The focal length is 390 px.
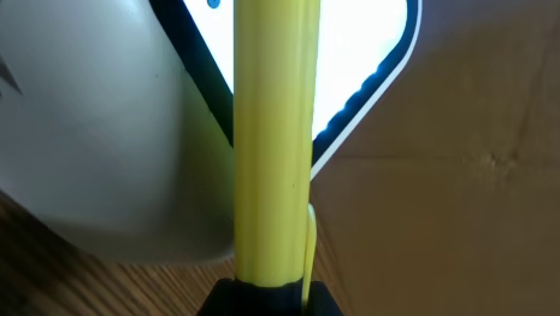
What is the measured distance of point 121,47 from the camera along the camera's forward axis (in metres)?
0.066

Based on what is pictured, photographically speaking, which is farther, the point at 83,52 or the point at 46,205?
the point at 46,205

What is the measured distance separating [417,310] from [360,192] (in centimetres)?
13.1

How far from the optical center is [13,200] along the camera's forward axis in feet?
0.352

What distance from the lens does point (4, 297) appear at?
106 mm

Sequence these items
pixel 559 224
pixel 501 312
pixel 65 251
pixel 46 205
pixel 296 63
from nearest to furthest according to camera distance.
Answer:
pixel 296 63, pixel 46 205, pixel 65 251, pixel 559 224, pixel 501 312

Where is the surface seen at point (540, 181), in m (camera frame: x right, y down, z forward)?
(0.140, 0.013, 0.209)

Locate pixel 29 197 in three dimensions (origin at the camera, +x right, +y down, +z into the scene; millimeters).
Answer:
(-64, 10, 98)

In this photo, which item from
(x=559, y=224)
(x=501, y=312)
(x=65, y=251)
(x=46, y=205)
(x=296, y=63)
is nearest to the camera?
(x=296, y=63)

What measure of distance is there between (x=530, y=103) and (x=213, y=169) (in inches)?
6.75

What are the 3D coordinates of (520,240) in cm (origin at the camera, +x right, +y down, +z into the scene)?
(14.7, 5.0, 23.8)

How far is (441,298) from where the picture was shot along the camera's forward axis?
302mm

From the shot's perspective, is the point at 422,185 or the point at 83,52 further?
the point at 422,185

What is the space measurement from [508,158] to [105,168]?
0.204 meters

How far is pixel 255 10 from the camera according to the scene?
57 mm

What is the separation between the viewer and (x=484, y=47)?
0.180m

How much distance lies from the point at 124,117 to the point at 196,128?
0.014 metres

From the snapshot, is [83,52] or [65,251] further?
[65,251]

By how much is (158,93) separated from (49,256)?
7.7cm

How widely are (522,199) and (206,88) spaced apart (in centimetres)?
21.2

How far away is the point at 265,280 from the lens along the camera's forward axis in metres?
0.074

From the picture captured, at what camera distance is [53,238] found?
11.7cm

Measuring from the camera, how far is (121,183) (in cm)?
8.3
